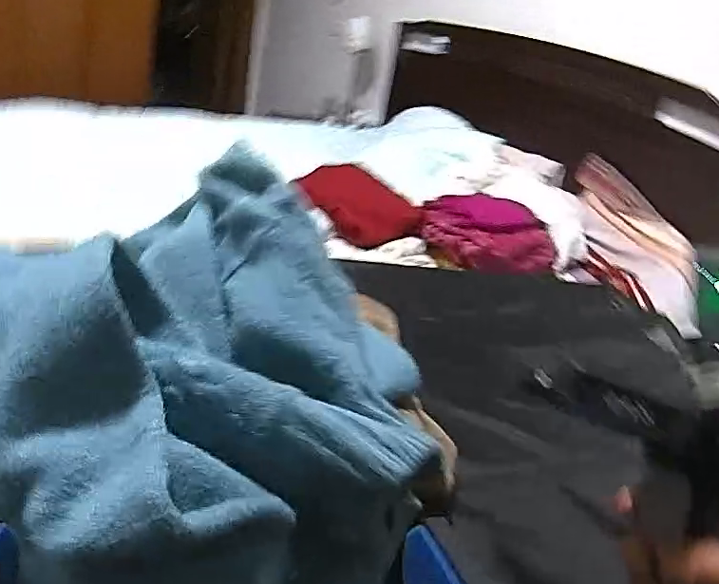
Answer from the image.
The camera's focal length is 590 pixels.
Measured from the camera, point (23, 67) is 266.9 centimetres away.
Comparing point (514, 509) with point (53, 99), the nearer to the camera is point (514, 509).
Point (62, 207) appears at a camera distance of 103.8 centimetres.
The distance from the camera to point (665, 95) is 152.9 centimetres.
